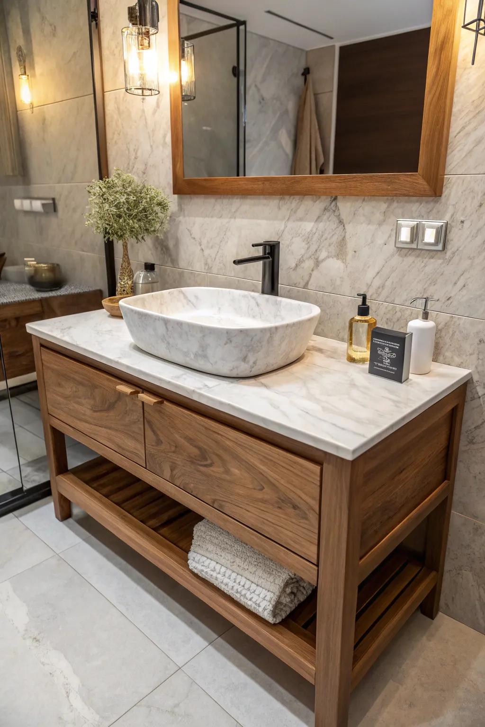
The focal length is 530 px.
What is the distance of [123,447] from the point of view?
161 cm

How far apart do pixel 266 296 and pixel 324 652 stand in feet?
3.28

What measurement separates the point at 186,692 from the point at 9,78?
213cm

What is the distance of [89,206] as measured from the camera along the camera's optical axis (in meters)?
2.28

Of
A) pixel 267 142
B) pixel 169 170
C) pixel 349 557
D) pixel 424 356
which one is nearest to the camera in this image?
pixel 349 557

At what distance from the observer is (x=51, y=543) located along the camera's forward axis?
201 centimetres

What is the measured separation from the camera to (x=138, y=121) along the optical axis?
215 cm

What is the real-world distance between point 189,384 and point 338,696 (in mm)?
785

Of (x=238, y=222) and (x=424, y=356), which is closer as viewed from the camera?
(x=424, y=356)

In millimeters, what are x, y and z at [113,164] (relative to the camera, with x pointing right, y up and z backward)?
(-565, 874, -2334)

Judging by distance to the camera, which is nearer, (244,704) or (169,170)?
(244,704)

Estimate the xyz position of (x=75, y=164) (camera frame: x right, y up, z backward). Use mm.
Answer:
(-711, 848, -2270)

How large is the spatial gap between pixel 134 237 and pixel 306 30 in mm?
892

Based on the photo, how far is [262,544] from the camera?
124cm

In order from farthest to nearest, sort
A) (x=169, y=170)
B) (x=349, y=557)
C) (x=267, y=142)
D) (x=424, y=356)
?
(x=169, y=170), (x=267, y=142), (x=424, y=356), (x=349, y=557)

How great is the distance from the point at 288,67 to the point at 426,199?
57 cm

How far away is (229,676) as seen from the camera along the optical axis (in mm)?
1470

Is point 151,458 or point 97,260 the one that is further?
point 97,260

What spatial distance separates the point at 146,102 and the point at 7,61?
511 mm

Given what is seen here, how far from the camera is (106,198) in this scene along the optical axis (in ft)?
6.20

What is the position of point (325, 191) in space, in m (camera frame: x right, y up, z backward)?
(0.24, 0.50, -1.56)

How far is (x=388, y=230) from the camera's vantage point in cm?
148

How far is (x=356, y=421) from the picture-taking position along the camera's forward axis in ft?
3.63
